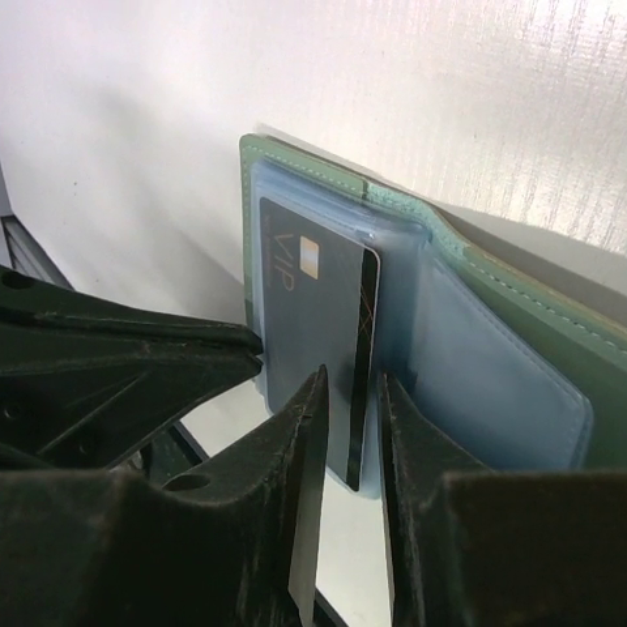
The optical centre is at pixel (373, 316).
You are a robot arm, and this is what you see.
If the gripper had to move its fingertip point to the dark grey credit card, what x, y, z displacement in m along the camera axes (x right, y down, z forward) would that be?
(-0.009, -0.032, -0.004)
